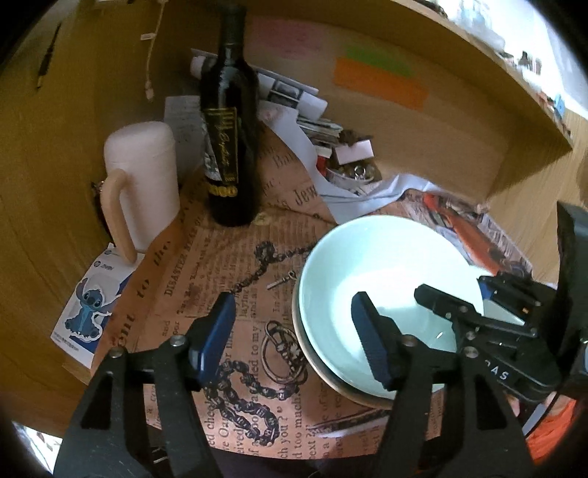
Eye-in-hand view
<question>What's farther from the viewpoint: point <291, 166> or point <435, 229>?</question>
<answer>Point <435, 229>.</answer>
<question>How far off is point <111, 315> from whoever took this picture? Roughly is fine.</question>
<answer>About 14 centimetres.</answer>
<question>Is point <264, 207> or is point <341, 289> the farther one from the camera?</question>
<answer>Point <264, 207>.</answer>
